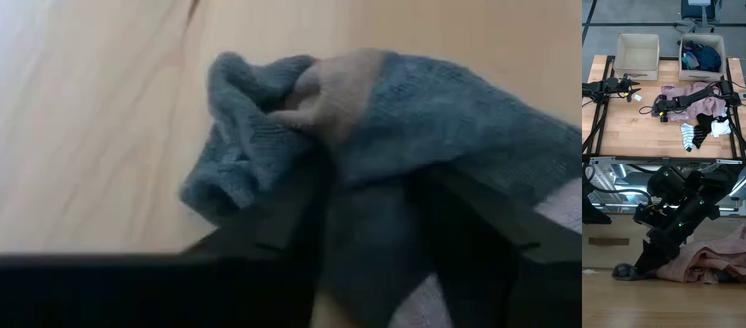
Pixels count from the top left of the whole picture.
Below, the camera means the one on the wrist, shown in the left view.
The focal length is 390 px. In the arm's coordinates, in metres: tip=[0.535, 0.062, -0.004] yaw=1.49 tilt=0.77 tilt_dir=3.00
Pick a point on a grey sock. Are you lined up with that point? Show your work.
Grey sock: pixel (346, 129)
Going straight down, the gripper lands at: (371, 177)
Offset right in the image ≈ -0.008 m
Offset up in the image ≈ 0.008 m
Image right, in the arm's axes = (cos(yaw), sin(yaw)) = (cos(1.49), sin(1.49)) = (0.081, 0.997)
Image up, in the arm's axes = (-sin(yaw), cos(yaw)) = (-0.997, 0.081)
Move = offset right · image right + offset up · image up = -0.008 · (0.081, 0.997) + 0.008 · (-0.997, 0.081) = (-0.009, -0.007) m
New position = tip + move = (0.535, 0.062) + (-0.009, -0.007) = (0.526, 0.055) m
Length of the move = √((-0.009)² + (-0.007)²) = 0.011 m
Lined up (within 0.02 m)? 0.011 < 0.02, so yes
